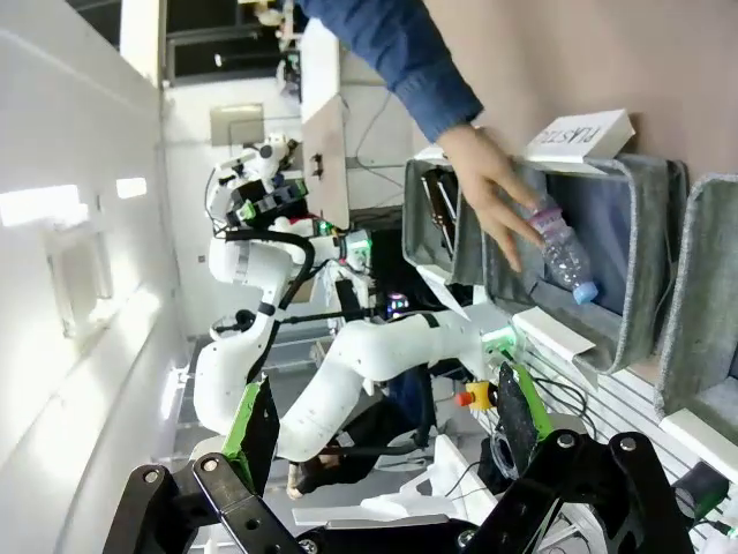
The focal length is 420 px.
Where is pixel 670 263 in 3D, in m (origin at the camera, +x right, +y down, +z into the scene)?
(0.292, -0.024, 0.321)

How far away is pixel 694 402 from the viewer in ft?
0.913

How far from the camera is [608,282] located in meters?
0.440

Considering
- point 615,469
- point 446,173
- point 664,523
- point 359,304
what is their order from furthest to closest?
1. point 359,304
2. point 446,173
3. point 615,469
4. point 664,523

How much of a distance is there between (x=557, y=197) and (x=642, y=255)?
20.6 cm

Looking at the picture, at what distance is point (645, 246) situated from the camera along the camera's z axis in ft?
1.014

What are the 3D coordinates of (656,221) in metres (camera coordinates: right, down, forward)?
(0.264, -0.061, 0.308)

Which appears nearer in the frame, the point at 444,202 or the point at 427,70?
the point at 427,70

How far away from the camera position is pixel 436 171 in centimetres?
71.9

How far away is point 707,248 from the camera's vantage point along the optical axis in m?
0.251

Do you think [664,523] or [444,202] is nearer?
[664,523]

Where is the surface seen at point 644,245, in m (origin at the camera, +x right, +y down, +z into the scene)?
(0.247, -0.038, 0.308)

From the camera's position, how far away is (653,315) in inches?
13.19

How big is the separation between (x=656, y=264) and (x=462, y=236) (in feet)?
1.028

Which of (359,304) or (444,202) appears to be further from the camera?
(359,304)

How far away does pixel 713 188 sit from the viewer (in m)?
0.225

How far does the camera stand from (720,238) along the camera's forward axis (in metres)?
0.249

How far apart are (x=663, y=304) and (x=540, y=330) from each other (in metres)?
0.165

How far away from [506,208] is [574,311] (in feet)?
0.546

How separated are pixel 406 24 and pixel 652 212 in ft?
1.024

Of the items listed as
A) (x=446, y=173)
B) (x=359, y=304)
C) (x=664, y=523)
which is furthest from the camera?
(x=359, y=304)

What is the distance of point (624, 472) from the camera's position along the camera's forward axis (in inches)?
3.24
